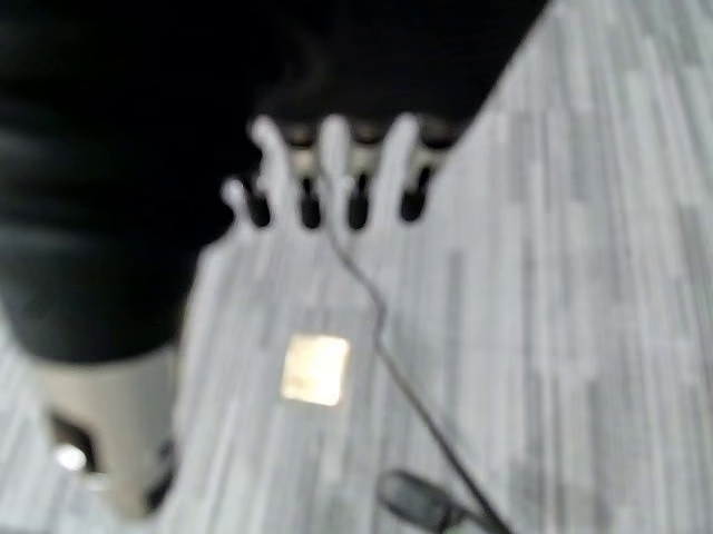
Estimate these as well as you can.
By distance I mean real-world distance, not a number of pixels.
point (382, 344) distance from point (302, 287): 208 mm.
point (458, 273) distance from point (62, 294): 650 mm.
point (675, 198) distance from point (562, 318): 300 mm.
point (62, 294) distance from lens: 77 mm.
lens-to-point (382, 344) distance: 647 mm.
